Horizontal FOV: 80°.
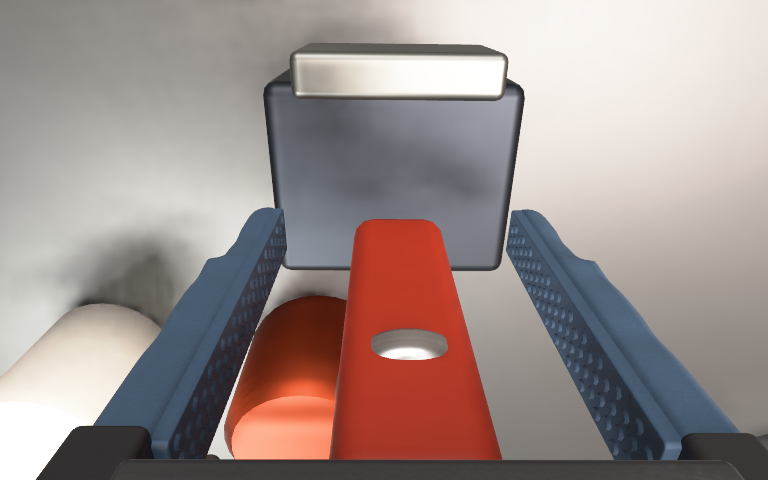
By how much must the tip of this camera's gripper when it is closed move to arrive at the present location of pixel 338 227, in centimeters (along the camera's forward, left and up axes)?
(4.6, 2.6, 0.2)

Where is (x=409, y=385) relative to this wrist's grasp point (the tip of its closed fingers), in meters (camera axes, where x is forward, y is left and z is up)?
(-0.087, 0.000, -0.029)

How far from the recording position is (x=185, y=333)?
3.90 inches

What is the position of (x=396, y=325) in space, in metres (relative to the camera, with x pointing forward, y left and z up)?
(0.096, -0.003, -0.018)

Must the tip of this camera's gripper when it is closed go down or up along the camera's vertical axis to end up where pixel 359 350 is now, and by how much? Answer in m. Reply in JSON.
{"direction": "down", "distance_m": 0.025}

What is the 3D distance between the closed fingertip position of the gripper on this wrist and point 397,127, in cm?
5.0

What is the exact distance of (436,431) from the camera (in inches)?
2.84

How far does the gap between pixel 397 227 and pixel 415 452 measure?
0.258 feet

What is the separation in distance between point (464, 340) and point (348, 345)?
0.078 ft

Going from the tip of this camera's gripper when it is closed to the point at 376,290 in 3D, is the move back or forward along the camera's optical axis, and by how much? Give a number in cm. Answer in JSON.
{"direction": "back", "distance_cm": 6.0}

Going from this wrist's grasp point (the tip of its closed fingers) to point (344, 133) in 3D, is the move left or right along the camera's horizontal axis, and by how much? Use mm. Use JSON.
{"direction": "left", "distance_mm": 22}

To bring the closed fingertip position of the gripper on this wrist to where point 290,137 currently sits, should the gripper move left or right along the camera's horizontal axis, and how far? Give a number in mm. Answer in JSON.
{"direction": "left", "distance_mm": 44}

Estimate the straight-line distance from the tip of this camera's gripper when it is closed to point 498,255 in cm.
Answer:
7.5

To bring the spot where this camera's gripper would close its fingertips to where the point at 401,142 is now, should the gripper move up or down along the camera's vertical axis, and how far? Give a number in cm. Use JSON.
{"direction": "up", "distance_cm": 3.8}

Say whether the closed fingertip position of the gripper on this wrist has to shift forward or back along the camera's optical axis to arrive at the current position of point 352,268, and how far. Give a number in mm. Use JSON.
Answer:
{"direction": "back", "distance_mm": 45}

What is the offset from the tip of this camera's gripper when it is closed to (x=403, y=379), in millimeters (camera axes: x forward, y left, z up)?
(-86, 1, -29)

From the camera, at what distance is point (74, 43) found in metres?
0.260

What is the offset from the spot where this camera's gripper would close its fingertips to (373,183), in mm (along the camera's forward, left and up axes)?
(36, 10, 21)

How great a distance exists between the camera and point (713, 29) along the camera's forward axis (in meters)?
0.259
